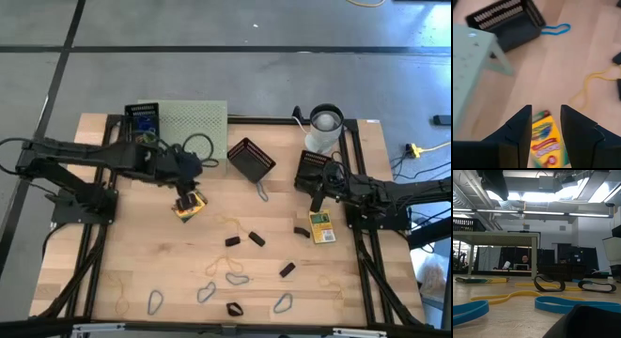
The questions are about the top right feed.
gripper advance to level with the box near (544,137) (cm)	15.4
